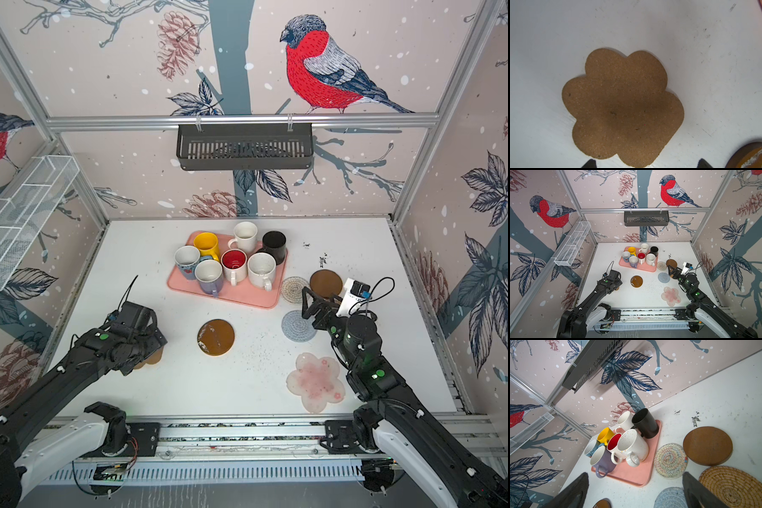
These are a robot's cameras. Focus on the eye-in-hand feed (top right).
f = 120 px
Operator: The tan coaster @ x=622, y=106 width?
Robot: About 11.3 centimetres, judging by the image.
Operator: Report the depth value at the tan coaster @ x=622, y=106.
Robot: Close to 12.4 centimetres.
